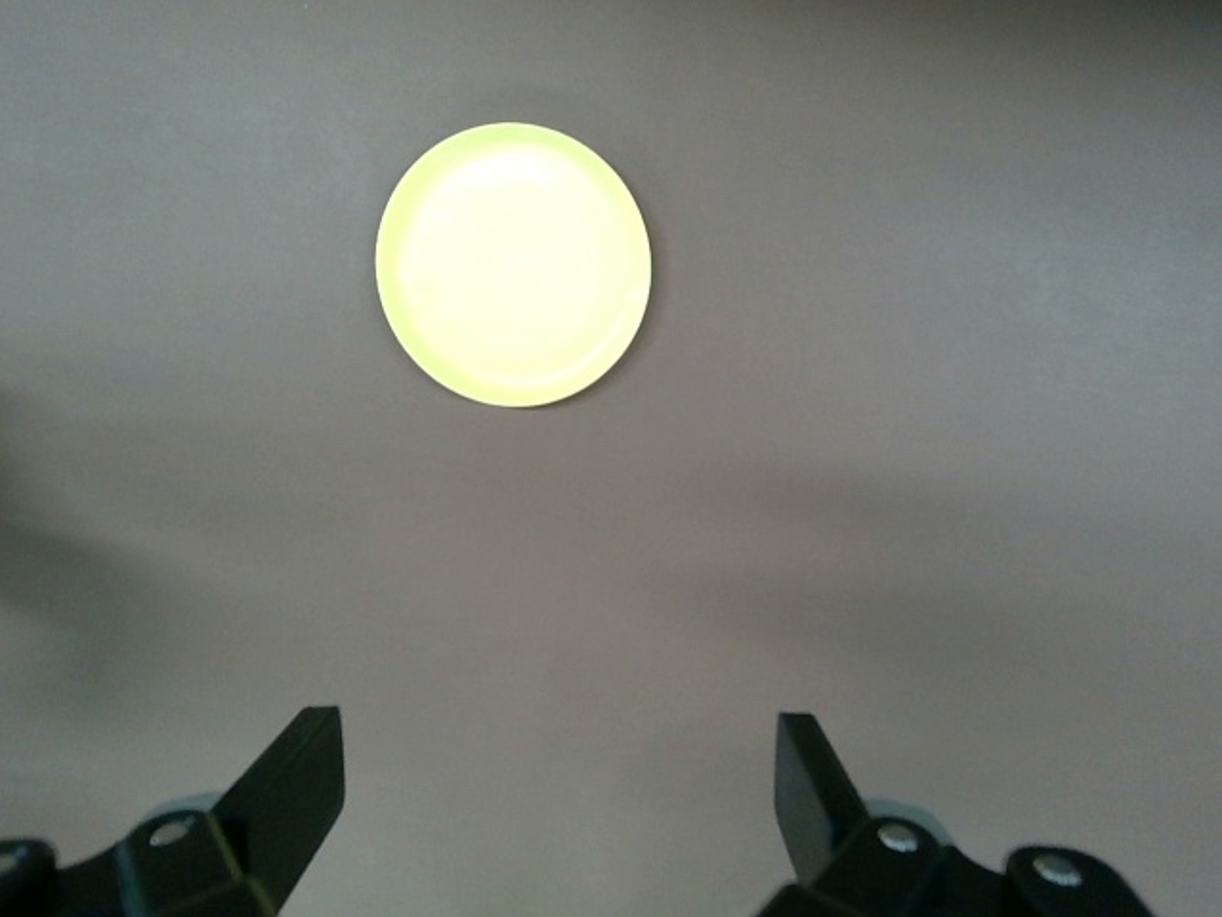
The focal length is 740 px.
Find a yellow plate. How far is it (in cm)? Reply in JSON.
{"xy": [510, 234], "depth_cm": 50.2}
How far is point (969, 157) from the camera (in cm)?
49.1
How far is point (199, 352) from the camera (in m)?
0.53
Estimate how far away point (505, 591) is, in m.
0.56
